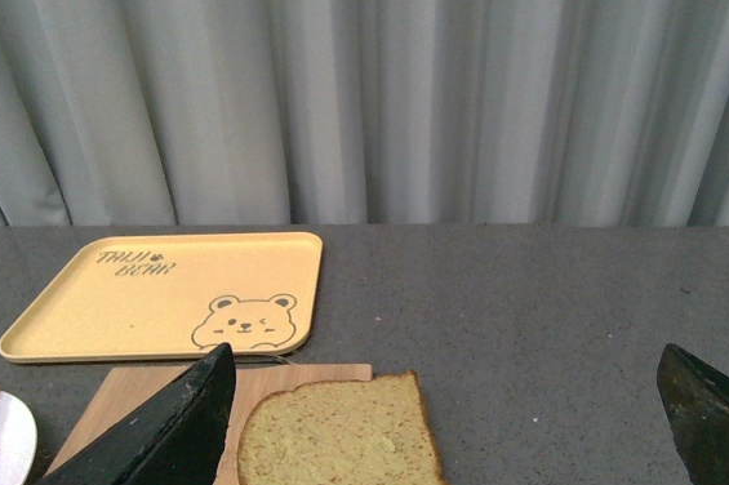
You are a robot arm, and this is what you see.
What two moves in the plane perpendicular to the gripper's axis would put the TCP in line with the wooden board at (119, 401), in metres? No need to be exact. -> Shift 0.25 m left and 0.27 m down.
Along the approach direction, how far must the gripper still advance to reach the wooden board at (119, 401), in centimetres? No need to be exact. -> Roughly 23 cm ahead of the tips.
